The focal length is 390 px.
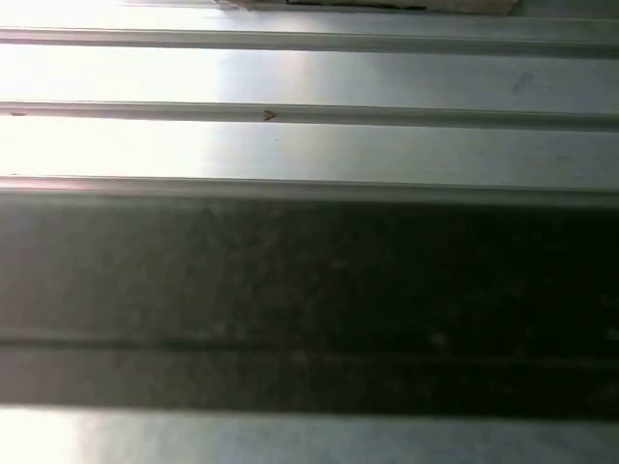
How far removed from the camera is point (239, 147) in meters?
0.196

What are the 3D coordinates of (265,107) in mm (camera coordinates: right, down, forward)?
(-22, -67, 199)

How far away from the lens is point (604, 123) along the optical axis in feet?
0.642

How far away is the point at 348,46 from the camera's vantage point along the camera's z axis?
202 mm

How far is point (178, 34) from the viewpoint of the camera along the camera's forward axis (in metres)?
0.204

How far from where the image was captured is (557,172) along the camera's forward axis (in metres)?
0.194

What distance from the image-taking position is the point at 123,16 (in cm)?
20.5

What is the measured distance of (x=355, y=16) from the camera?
202 millimetres

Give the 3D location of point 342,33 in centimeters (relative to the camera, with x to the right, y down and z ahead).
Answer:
(1.9, -10.8, 20.2)

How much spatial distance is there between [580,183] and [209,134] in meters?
0.192

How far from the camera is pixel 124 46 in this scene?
0.203m

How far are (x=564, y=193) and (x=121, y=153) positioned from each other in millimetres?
229

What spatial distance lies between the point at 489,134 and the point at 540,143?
26 mm

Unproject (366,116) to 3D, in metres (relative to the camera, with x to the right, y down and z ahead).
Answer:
(0.030, -0.062, 0.199)

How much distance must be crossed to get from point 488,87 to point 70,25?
0.225 m

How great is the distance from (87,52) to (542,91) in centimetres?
24.0

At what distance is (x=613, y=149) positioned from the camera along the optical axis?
0.193 m

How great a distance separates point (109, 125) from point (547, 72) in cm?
22.9
